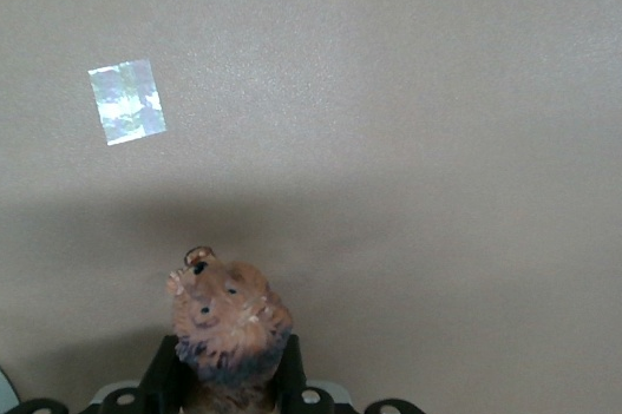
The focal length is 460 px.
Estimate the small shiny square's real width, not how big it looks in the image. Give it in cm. 2.4
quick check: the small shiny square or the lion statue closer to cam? lion statue
